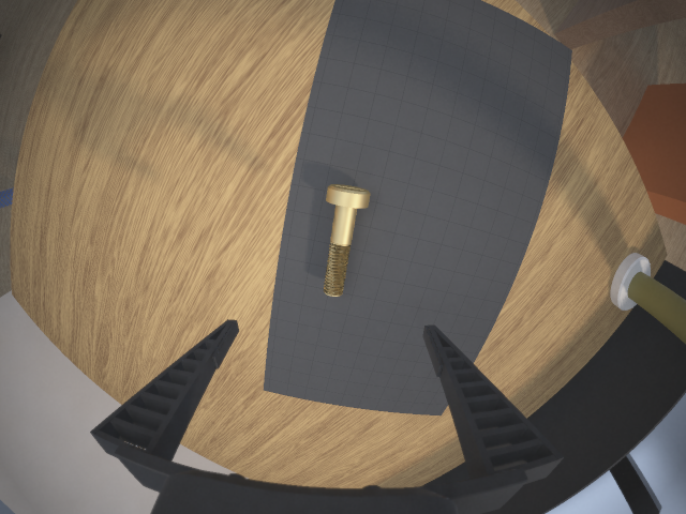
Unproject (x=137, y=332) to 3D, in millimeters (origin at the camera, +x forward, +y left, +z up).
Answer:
(341, 300, -110)

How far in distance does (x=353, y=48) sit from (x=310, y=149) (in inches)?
4.21

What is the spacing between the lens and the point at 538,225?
275 millimetres

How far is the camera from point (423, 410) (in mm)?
374

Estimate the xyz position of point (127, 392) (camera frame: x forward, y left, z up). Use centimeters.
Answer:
(39.7, 40.4, -25.4)

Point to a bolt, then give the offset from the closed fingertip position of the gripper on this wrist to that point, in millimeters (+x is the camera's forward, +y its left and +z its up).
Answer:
(342, 232), offset (93, -7, 63)

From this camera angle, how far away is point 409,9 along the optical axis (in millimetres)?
203

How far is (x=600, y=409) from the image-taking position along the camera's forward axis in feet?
0.996

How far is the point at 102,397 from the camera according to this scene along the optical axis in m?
0.392

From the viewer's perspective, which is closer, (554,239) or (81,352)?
(554,239)

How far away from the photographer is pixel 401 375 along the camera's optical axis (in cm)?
34.8

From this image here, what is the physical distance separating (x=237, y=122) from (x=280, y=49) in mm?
83

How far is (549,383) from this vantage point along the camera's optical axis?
364mm

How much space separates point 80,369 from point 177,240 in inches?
17.48

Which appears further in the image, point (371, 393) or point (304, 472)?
point (304, 472)

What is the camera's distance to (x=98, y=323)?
34.3cm

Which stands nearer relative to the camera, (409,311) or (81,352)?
(409,311)

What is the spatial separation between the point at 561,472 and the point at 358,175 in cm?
56.1
